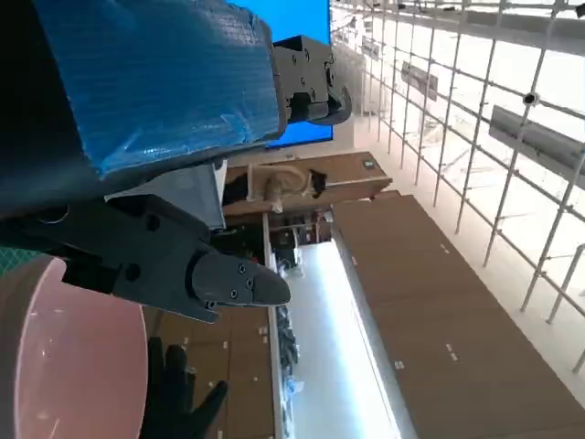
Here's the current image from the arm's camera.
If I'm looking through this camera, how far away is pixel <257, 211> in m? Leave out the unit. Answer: 3.19
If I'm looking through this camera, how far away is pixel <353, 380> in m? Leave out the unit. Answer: 2.24
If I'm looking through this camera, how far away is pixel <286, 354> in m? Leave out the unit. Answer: 2.40
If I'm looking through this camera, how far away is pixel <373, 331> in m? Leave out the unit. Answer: 2.31
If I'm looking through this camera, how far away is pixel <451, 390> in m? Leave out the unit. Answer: 1.92
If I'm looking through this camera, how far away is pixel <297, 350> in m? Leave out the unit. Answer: 2.42
